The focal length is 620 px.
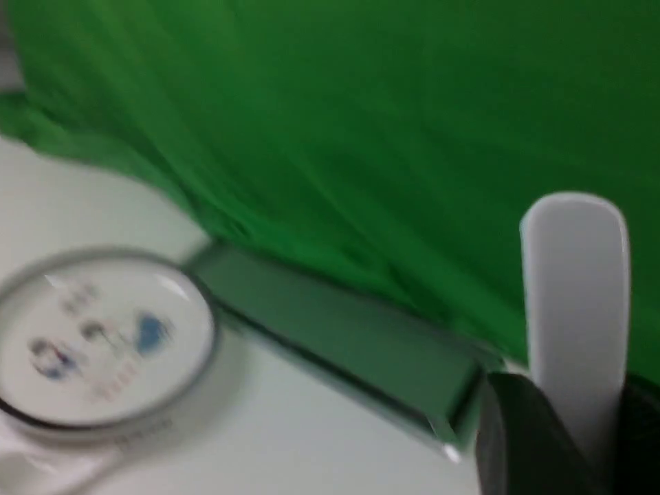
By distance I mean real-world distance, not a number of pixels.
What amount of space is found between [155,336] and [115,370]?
1.68 inches

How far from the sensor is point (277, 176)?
60.8 centimetres

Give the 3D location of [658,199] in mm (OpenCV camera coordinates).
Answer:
(229, -34, 436)

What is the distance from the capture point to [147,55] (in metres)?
0.629

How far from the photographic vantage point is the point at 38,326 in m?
0.501

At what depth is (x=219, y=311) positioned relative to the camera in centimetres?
54.5

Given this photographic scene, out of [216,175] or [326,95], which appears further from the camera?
[216,175]

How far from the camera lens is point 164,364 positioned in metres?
0.477

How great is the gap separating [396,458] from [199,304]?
0.202 metres

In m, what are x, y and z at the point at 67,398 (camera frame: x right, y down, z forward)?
(-0.189, 0.109, 0.450)

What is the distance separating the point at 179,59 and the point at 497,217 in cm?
33.8

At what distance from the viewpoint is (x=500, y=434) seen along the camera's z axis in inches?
3.52

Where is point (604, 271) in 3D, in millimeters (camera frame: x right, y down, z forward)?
(47, 4, 106)

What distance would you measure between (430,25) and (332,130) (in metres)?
0.129

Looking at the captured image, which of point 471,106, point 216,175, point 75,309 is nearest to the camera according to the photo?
point 471,106

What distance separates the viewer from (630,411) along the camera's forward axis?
0.105m

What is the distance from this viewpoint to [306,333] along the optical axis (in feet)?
1.733

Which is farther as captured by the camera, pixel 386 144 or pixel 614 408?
pixel 386 144

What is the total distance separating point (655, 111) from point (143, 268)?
0.420 metres

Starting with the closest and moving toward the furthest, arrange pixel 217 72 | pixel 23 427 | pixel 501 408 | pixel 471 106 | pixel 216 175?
pixel 501 408
pixel 23 427
pixel 471 106
pixel 217 72
pixel 216 175

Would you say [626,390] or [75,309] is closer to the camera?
[626,390]

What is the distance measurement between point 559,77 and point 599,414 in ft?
1.219

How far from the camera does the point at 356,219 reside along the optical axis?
576 millimetres
